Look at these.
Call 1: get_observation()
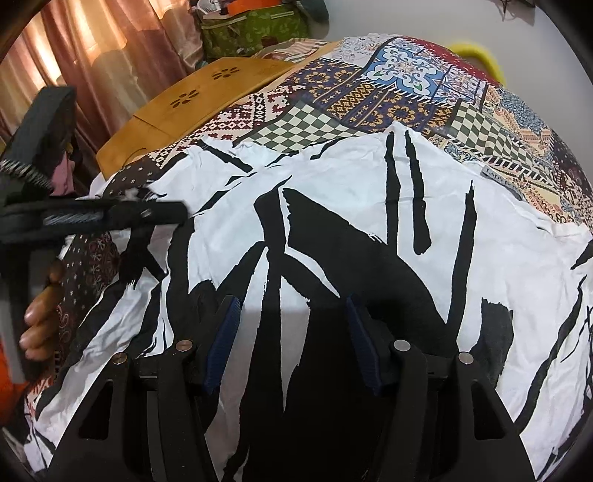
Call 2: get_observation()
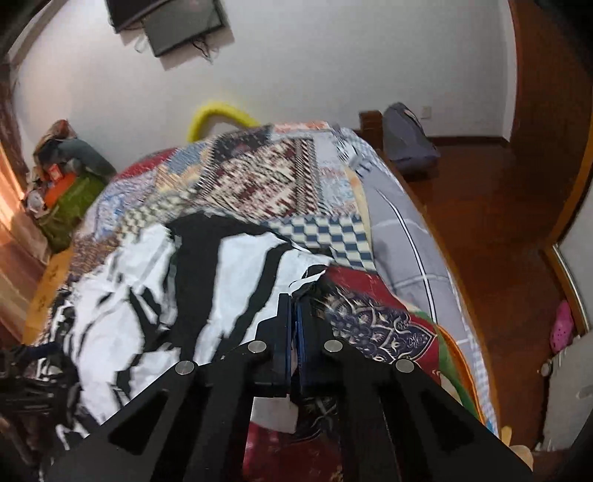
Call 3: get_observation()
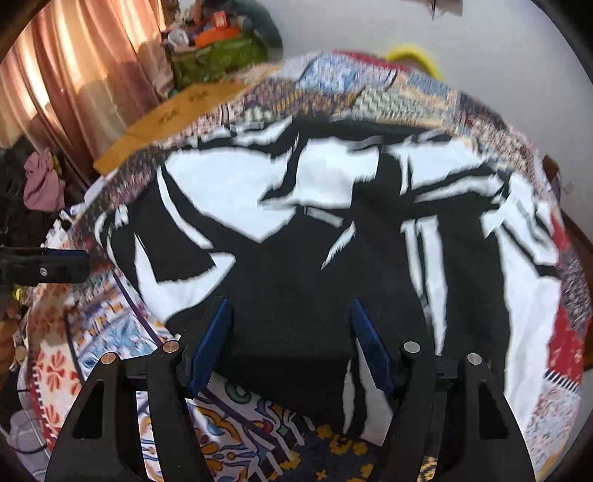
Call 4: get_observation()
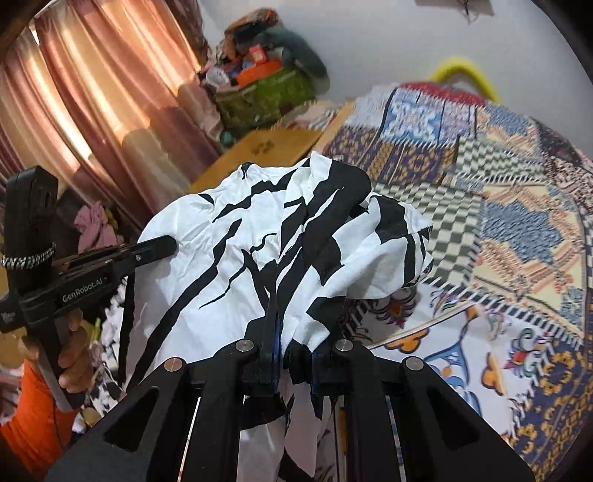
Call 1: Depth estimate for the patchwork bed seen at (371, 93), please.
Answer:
Approximately 292 mm
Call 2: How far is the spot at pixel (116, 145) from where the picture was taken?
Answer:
Approximately 1126 mm
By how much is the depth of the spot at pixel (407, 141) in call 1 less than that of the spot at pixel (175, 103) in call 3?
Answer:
445 mm
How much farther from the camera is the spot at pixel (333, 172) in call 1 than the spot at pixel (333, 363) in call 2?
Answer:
89 mm
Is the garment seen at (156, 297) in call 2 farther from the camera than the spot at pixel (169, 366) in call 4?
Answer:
Yes
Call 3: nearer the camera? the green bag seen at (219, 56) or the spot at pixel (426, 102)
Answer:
The spot at pixel (426, 102)
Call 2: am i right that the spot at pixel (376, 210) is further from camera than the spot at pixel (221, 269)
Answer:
Yes
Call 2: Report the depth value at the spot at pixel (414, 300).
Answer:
Approximately 226 mm
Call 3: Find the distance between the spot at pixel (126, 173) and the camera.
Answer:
Approximately 295 mm
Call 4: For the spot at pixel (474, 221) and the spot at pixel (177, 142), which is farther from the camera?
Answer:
The spot at pixel (177, 142)
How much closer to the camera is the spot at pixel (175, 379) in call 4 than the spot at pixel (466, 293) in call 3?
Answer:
63 mm
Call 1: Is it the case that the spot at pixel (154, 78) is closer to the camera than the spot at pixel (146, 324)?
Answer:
No
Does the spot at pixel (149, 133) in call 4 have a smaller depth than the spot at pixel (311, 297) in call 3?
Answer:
No
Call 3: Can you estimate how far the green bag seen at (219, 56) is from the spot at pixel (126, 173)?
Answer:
Approximately 1260 mm
